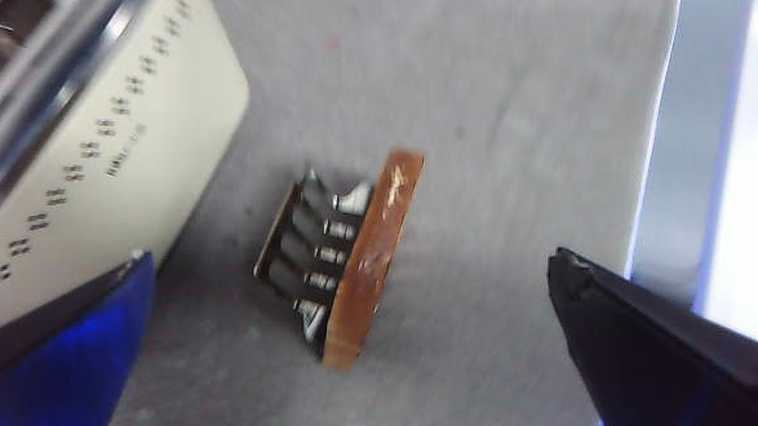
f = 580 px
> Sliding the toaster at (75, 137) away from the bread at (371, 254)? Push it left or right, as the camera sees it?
left
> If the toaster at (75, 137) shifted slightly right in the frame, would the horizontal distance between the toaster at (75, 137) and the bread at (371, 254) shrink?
yes
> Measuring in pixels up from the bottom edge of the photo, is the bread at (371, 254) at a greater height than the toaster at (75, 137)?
no
